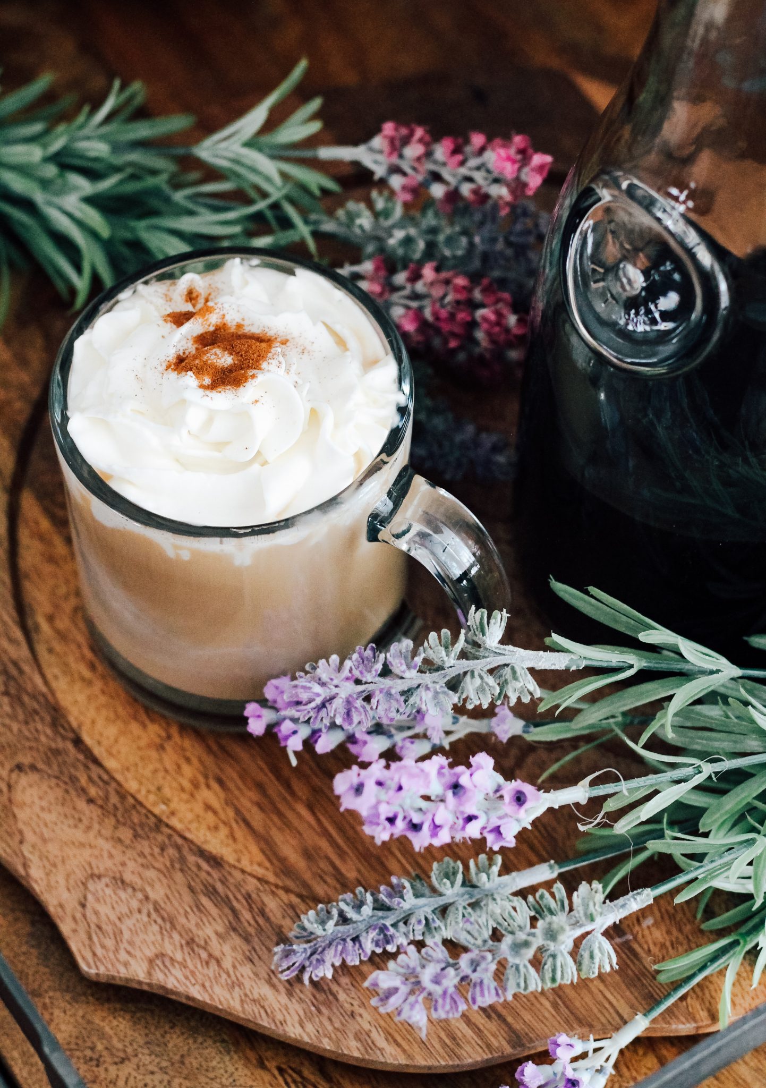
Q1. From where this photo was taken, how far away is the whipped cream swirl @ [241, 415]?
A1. 0.414 m

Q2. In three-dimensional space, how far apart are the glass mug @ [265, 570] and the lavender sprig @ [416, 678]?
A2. 0.051 m

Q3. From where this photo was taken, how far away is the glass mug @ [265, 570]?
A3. 0.417 m

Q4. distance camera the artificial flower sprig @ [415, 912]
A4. 0.401 m

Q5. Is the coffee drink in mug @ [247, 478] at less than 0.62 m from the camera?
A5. Yes

